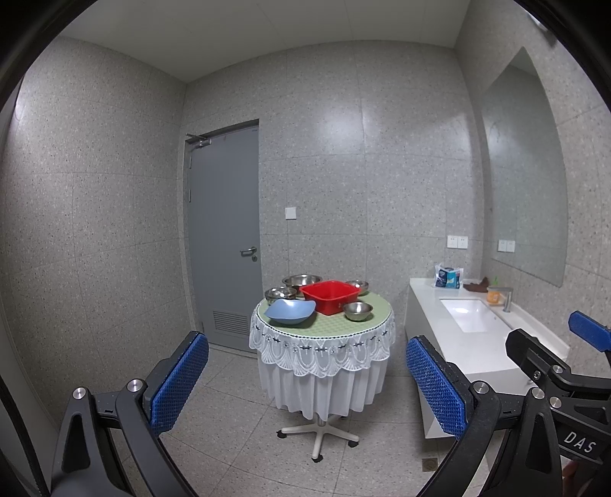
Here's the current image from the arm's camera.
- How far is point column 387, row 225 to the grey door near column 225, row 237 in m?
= 1.29
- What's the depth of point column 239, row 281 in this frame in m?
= 2.03
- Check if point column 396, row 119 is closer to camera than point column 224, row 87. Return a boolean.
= True
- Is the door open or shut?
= The door is shut.
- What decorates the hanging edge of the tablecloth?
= White lace with a scalloped edge
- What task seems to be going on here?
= The gripper seems to be about to handle or sort the bowls and containers on the round table.
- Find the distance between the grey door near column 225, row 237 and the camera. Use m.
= 1.98
